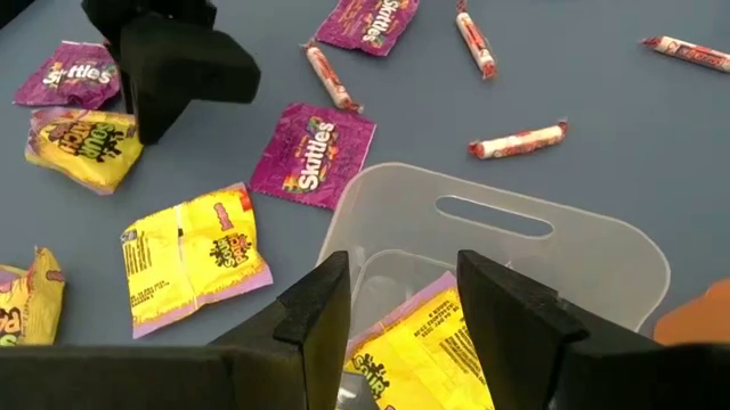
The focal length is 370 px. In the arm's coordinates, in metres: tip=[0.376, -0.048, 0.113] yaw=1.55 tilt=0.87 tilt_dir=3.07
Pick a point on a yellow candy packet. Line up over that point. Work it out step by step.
Yellow candy packet: pixel (414, 358)
Where the gripper would land: (379, 331)
Gap right in the image ≈ 0.016 m
Gap up in the image ≈ -0.014 m
Image right, in the arm's axes = (cos(yaw), sin(yaw)) = (cos(1.55), sin(1.55)) = (0.021, 1.000)
Image up, in the arm's axes = (-sin(yaw), cos(yaw)) = (-1.000, 0.021)
Move = gap right · image right + gap up · image up = 0.016 · (0.021, 1.000) + (-0.014) · (-1.000, 0.021) = (0.014, 0.016) m
Target = tip + move = (0.376, -0.048) + (0.014, 0.016) = (0.390, -0.032) m
Length of the move = √(0.014² + 0.016²) = 0.021 m
Lined up before the move (within 0.02 m)? 0.021 ≥ 0.02, so no
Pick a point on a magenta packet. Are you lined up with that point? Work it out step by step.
Magenta packet: pixel (315, 152)
Where the gripper would land: (379, 331)
Gap right in the image ≈ -0.042 m
Gap up in the image ≈ 0.129 m
Image right, in the arm's axes = (cos(yaw), sin(yaw)) = (cos(1.55), sin(1.55)) = (0.021, 1.000)
Image up, in the arm's axes = (-sin(yaw), cos(yaw)) = (-1.000, 0.021)
Move = gap right · image right + gap up · image up = -0.042 · (0.021, 1.000) + 0.129 · (-1.000, 0.021) = (-0.130, -0.039) m
Target = tip + move = (0.376, -0.048) + (-0.130, -0.039) = (0.246, -0.087) m
Length of the move = √((-0.130)² + (-0.039)²) = 0.136 m
Lined up (within 0.02 m)? 0.136 ≥ 0.02, so no
